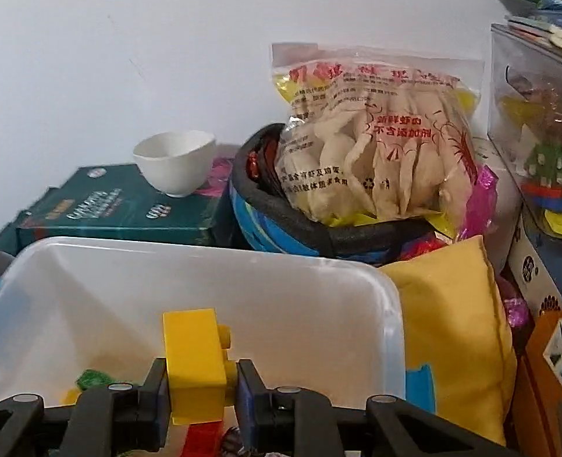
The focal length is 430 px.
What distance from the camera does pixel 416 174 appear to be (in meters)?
0.416

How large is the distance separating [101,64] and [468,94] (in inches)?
20.55

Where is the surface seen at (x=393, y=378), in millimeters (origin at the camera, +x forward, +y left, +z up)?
(218, -63, -78)

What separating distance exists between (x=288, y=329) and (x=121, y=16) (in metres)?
0.483

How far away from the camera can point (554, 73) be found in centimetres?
30.4

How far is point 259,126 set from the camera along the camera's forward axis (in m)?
0.605

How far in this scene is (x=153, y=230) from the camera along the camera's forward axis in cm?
46.6

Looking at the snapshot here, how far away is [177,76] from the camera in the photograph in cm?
57.4

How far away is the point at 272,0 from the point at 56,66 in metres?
0.339

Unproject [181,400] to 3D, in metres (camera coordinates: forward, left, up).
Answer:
(0.118, 0.029, -0.051)

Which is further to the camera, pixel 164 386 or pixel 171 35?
pixel 171 35

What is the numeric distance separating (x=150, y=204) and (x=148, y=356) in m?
0.213

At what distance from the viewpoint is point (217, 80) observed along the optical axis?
573 mm

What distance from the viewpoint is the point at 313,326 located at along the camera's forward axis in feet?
1.023

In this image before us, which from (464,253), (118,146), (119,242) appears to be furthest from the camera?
(118,146)

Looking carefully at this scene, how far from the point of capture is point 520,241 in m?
0.530

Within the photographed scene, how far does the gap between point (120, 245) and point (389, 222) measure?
0.274 m

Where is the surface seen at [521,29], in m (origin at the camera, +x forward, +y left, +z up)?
(0.377, -0.265, 0.213)

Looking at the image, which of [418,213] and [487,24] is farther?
[487,24]

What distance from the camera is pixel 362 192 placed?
1.396 feet

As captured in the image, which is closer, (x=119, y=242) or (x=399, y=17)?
(x=119, y=242)

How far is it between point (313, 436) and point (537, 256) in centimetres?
51.9

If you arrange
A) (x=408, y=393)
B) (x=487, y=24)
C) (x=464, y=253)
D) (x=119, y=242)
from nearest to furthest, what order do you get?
(x=408, y=393) → (x=119, y=242) → (x=464, y=253) → (x=487, y=24)
